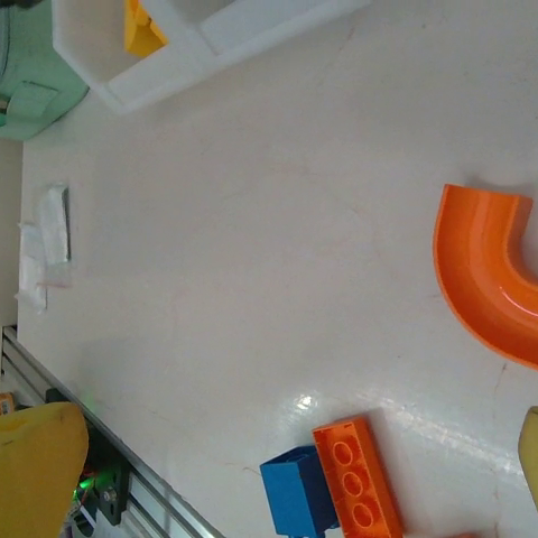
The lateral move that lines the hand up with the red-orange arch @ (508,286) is 8.3 cm to the right.
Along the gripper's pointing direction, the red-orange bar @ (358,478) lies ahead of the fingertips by 8.7 cm.
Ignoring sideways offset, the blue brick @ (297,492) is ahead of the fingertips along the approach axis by 8.6 cm.
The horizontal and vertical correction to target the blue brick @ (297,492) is 0.2 cm to the left and 13.9 cm down.
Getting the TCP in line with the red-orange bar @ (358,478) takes 3.0 cm to the right and 12.9 cm down.
